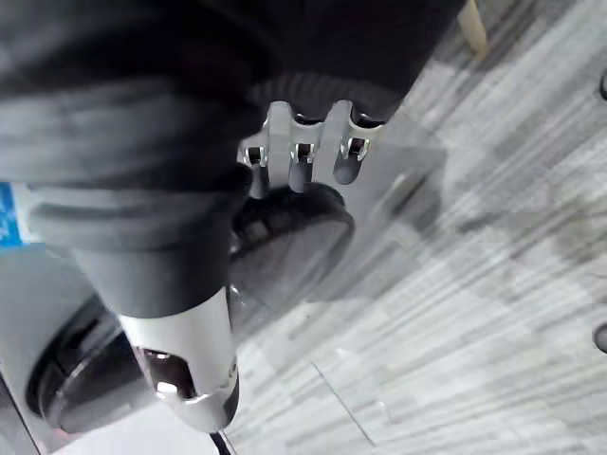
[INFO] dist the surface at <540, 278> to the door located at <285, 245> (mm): 510
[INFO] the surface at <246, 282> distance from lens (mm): 310
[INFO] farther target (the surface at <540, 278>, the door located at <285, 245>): surface at <540, 278>
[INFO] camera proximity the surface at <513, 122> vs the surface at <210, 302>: surface at <210, 302>
